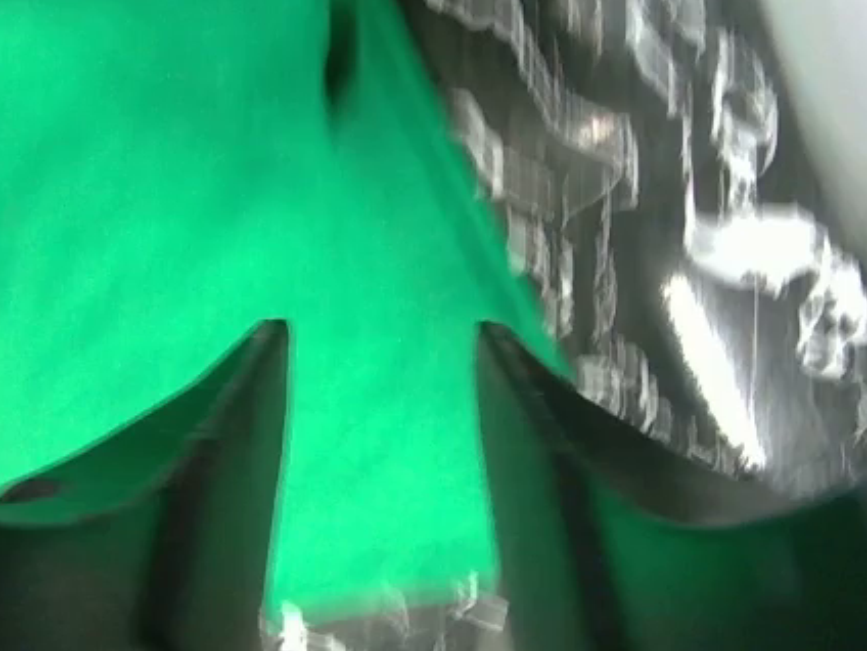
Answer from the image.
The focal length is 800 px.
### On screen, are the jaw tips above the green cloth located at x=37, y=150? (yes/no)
No

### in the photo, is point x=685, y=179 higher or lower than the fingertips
Higher

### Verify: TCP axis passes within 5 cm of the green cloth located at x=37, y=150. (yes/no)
No

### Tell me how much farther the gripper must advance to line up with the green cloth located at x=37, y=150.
4.6 cm

